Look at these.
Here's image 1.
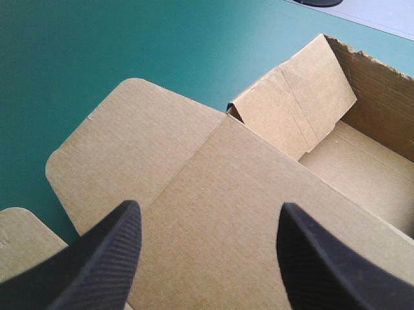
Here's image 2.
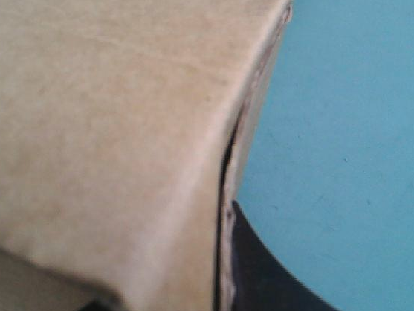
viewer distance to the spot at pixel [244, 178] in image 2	12 inches
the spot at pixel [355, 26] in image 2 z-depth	13 inches
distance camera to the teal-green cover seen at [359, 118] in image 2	12 inches
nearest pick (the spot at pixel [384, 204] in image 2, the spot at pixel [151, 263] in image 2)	The spot at pixel [151, 263] in image 2
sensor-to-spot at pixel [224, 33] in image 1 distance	22 inches
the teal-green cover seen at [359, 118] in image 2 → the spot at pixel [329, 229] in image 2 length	4 inches
